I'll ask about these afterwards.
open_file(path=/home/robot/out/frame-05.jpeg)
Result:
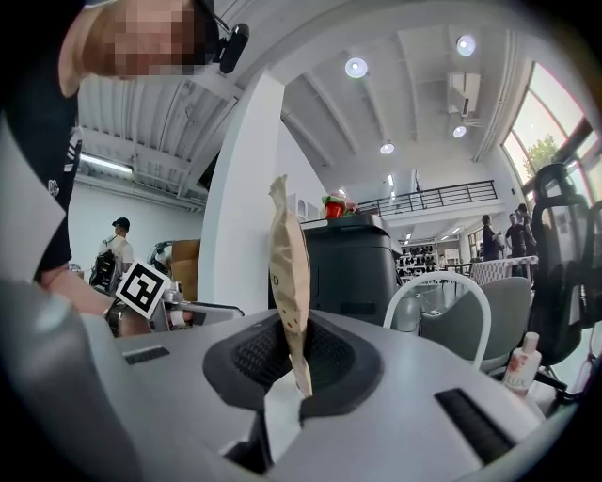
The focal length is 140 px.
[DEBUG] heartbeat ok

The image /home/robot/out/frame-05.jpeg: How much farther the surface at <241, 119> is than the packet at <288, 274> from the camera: 0.49 m.
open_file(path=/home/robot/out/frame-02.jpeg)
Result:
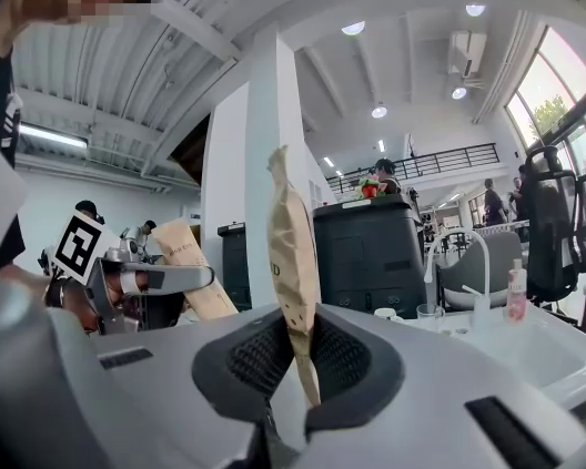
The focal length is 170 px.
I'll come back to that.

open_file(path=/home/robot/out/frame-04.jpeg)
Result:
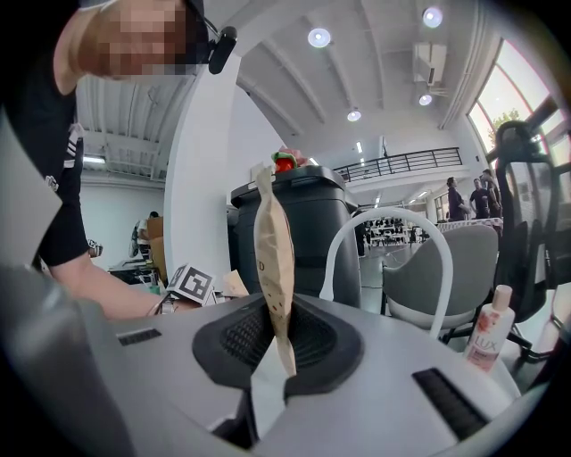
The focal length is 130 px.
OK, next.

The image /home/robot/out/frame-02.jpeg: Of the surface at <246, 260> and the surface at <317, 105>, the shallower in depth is the surface at <246, 260>.
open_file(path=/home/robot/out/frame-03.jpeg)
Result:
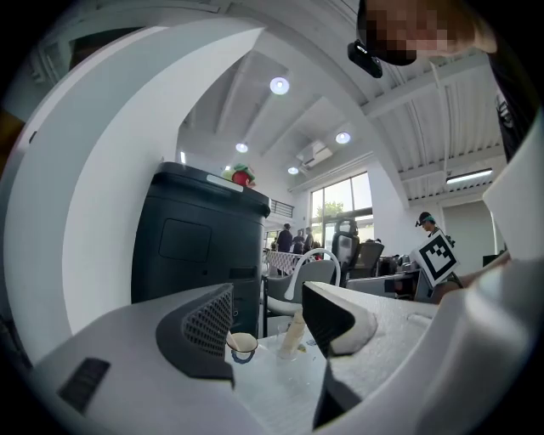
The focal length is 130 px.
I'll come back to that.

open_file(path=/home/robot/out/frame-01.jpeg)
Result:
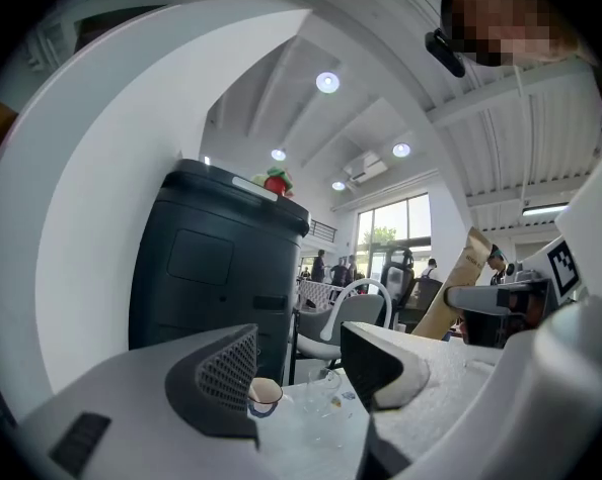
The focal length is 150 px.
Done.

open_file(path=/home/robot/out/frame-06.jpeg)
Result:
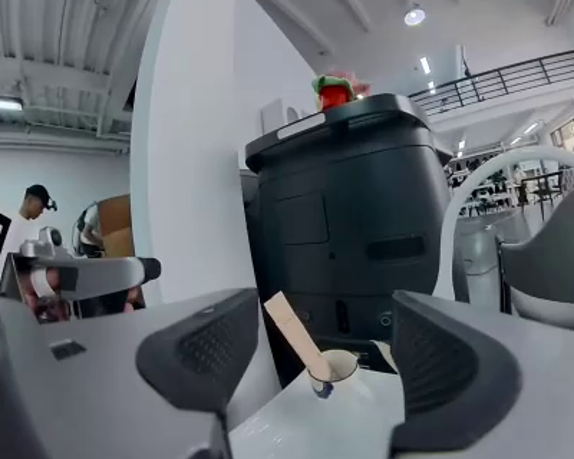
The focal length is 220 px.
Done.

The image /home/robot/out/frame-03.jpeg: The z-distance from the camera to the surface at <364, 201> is 4.60 m.
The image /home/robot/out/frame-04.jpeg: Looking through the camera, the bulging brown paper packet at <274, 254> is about 0.08 m away.
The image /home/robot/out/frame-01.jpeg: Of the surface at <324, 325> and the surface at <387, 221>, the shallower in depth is the surface at <324, 325>.
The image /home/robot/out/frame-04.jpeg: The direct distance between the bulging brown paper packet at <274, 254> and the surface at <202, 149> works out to 0.66 m.
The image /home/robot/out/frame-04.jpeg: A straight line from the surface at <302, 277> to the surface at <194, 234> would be 0.43 m long.
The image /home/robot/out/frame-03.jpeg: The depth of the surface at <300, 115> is 3.74 m.
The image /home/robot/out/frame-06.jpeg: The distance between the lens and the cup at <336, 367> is 0.33 m.
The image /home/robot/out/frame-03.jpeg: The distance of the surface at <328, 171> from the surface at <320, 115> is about 2.30 m.
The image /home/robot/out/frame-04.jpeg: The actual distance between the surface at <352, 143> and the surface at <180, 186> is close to 6.38 m.
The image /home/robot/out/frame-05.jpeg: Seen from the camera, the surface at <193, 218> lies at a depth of 3.35 m.
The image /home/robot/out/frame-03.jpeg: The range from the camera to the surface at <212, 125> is 4.42 m.
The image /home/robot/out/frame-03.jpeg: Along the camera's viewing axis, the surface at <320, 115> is 3.62 m out.
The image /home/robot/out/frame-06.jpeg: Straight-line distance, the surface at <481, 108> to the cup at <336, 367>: 5.92 m.
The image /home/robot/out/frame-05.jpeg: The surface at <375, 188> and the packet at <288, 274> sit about 6.70 m from each other.
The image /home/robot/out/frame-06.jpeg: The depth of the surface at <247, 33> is 1.80 m.
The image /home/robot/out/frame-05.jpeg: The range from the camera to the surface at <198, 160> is 1.78 m.
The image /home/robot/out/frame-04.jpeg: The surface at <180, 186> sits 0.42 m from the camera.
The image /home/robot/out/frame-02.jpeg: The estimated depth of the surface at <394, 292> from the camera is 0.67 m.
